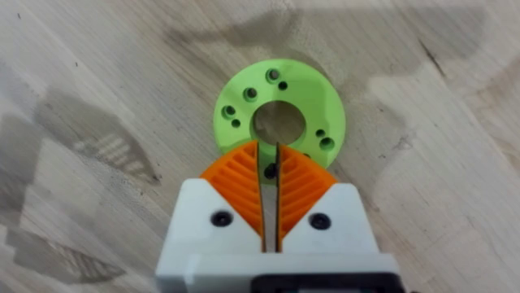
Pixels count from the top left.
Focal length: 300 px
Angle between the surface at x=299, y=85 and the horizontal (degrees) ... 3
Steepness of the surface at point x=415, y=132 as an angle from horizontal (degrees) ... 0
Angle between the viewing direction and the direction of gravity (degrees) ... 20
